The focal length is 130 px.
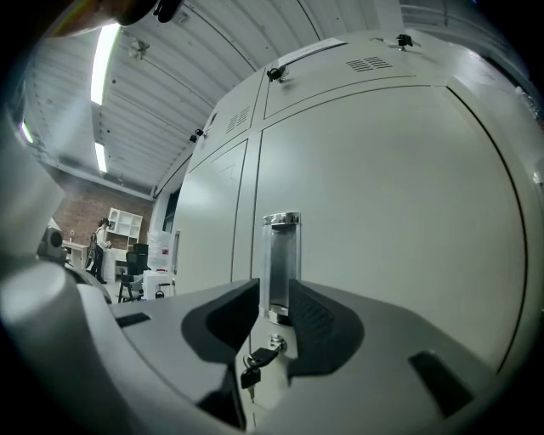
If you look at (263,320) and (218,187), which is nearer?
(263,320)

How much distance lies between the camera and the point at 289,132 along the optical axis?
0.497 feet

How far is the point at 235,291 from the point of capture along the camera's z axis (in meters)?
0.072

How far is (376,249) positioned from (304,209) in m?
0.068

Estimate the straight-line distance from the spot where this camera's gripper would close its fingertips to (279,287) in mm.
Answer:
17

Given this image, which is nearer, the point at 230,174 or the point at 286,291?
the point at 286,291

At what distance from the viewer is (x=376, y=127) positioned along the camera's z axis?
9.2 centimetres

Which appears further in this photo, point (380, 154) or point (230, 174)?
point (230, 174)

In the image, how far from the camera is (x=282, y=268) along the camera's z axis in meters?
0.113

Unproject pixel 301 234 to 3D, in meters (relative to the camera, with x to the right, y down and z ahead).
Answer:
(0.024, 0.015, 0.112)

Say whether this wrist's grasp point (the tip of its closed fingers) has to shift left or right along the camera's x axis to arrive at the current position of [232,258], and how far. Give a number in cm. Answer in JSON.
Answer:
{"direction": "left", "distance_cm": 4.5}

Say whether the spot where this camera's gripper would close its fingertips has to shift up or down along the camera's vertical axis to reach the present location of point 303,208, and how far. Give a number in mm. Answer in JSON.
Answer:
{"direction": "up", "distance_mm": 61}

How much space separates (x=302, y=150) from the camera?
0.133m

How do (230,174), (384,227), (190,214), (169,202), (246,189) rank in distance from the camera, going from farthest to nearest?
(169,202), (190,214), (230,174), (246,189), (384,227)

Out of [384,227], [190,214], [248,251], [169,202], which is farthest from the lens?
[169,202]

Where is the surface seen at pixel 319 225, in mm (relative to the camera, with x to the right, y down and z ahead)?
(38, 7, 105)

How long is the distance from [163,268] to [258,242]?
1704 millimetres

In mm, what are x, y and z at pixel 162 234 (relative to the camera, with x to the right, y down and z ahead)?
(-1291, 210, 1206)

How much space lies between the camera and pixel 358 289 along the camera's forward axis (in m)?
0.077

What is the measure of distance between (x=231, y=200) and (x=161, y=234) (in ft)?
5.305

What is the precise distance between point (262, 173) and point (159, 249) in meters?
1.662

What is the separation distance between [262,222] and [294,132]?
12.0 cm

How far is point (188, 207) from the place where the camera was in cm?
27.2

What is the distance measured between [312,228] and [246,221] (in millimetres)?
81

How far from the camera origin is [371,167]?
90 millimetres

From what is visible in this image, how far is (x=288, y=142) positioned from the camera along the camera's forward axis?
148 mm

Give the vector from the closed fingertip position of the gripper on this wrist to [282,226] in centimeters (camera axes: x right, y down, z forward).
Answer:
(1.5, -4.4, 1.7)
